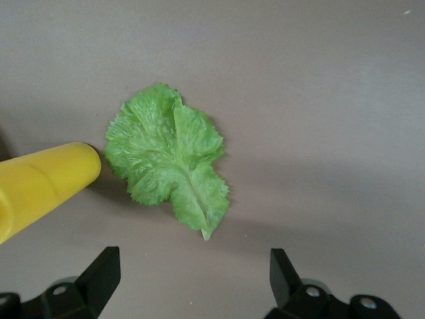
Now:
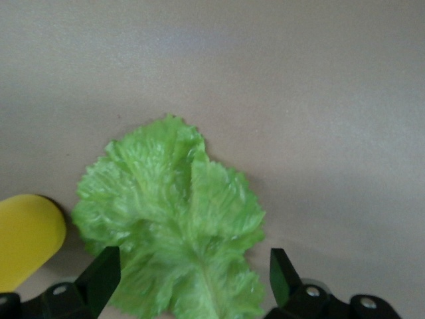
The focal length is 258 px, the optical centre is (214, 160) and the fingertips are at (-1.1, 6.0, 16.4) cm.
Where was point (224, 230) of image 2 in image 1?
[197, 149]
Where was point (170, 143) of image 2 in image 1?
[159, 99]
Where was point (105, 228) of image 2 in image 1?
[126, 158]
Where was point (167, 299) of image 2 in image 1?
[166, 194]
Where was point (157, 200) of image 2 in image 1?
[155, 135]
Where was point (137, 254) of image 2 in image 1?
[146, 172]
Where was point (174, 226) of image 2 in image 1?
[168, 152]
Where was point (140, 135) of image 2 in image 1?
[141, 96]
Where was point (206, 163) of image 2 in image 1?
[181, 108]
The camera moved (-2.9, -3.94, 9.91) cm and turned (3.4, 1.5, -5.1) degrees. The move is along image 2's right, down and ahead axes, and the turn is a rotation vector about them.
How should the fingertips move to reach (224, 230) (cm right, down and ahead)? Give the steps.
In image 1: (197, 149)
Lens distortion: small
With the camera's turn undone = (197, 149) rotated by (-3.4, -1.5, 5.1) degrees = (191, 163)
Shift in y = 163 - 230 = -67 px
Pixels from centre = 163 - 160 = 3 px
Depth = (focal length · move down - pixels from centre · move ahead) / shift = (258 · (-3.94) - 3 · 9.91) / (-67) = (-1016.52 - 29.73) / (-67) = -1046.25 / (-67) = 15.6 cm
Right of the camera = (x - centre x) · depth / focal length = (224 - 214) · 15.6 / 258 = 0.6 cm
Down from the camera = (y - centre y) · depth / focal length = (230 - 160) · 15.6 / 258 = 4.2 cm
Offset = (right, down, depth) - fingertips = (0.6, 4.2, 15.6) - (-1.1, 6.0, 16.4) = (1.7, -1.8, -0.8) cm
Would the fingertips close on that exact spot? maybe
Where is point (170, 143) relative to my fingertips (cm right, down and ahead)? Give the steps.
In image 1: (159, 99)
Lens distortion: small
With the camera's turn undone = (159, 99) rotated by (-3.4, -1.5, 5.1) degrees = (158, 110)
Shift in y = 110 - 143 = -33 px
Pixels from centre = 110 - 160 = -50 px
Depth = (focal length · move down - pixels from centre · move ahead) / shift = (258 · (-3.94) - (-50) · 9.91) / (-33) = (-1016.52 - (-495.5)) / (-33) = -521.02 / (-33) = 15.8 cm
Right of the camera = (x - centre x) · depth / focal length = (170 - 214) · 15.8 / 258 = -2.7 cm
Down from the camera = (y - centre y) · depth / focal length = (143 - 160) · 15.8 / 258 = -1.0 cm
Offset = (right, down, depth) - fingertips = (-2.7, -1.0, 15.8) - (-1.1, 6.0, 16.4) = (-1.6, -7.0, -0.6) cm
Would the fingertips close on that exact spot? no
